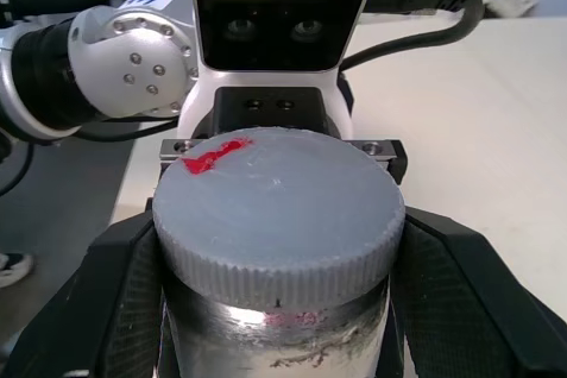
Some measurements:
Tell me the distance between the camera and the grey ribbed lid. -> 8.1 centimetres
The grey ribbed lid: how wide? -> 4.4 centimetres
